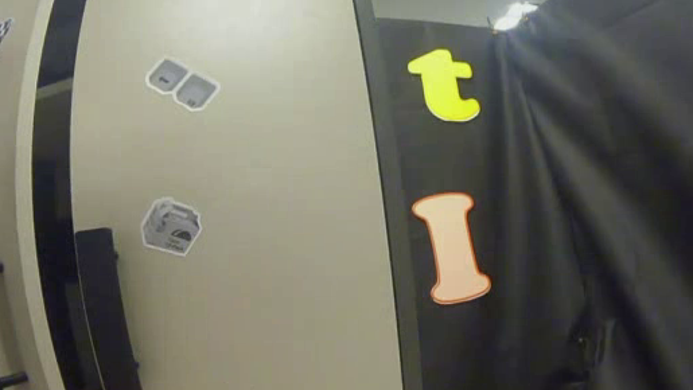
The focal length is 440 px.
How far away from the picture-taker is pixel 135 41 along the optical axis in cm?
32.4

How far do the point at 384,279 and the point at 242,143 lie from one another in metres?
0.16

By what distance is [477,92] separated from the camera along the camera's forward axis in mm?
1251

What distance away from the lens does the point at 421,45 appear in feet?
4.20

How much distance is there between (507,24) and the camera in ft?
4.41

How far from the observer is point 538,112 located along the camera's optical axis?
1176 mm

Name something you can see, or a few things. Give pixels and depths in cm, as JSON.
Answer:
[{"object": "shoe cabinet", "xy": [229, 203], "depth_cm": 31.2}]

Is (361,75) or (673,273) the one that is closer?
(361,75)

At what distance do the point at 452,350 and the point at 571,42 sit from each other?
1001mm

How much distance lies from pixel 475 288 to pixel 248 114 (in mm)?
890

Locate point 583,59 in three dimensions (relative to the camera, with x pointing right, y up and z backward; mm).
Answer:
(624, 432, -972)

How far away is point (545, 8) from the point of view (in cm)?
110.1

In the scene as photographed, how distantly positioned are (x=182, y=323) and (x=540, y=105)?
3.920ft

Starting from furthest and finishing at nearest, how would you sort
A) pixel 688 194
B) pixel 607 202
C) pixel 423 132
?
pixel 423 132
pixel 607 202
pixel 688 194

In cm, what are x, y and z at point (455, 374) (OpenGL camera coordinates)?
(28.2, -50.9, -97.3)

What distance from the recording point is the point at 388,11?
1309mm

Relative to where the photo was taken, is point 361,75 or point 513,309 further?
point 513,309

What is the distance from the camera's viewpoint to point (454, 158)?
1150mm
